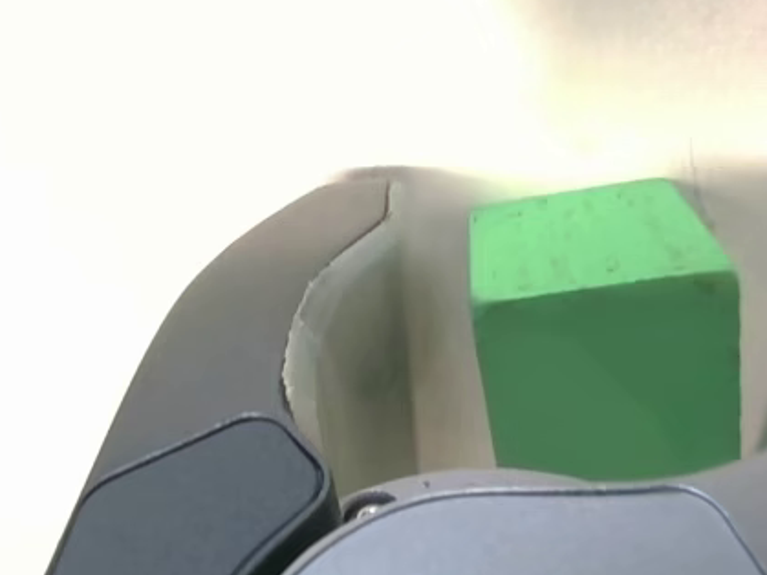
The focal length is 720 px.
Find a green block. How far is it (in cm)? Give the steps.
Pixel: (603, 286)
Endpoints: (476, 351), (738, 318)
Size in the image = sqrt((738 - 476)^2 + (351 - 318)^2) = 264 px
True size: about 4.1 cm
Distance from the camera = focal length * true size / size in the image = 720 * 4.1 / 264 = 11.2 cm
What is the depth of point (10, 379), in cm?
17.4
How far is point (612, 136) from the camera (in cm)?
13.7
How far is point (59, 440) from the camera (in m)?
0.181
